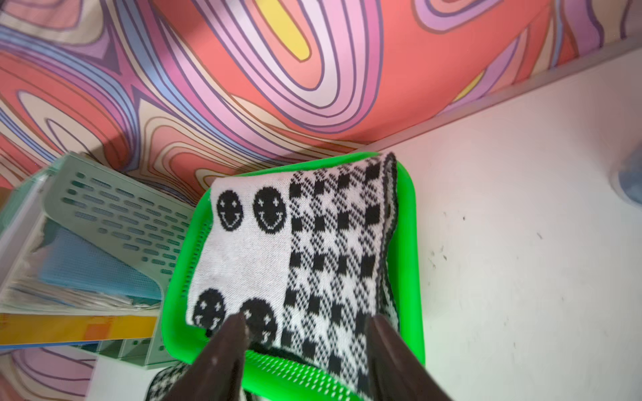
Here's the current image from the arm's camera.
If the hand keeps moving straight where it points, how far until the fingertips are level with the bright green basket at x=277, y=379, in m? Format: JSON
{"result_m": 0.076}
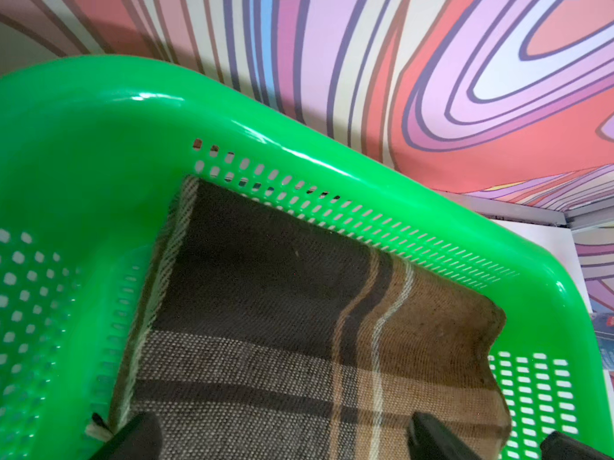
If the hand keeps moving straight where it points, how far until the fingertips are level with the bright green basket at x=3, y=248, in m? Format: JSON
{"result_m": 0.024}
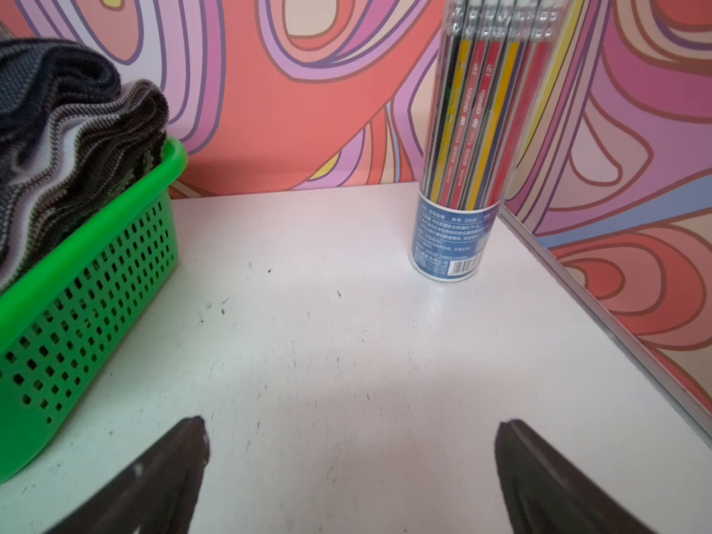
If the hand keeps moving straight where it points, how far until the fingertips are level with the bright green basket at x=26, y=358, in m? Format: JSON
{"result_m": 0.045}
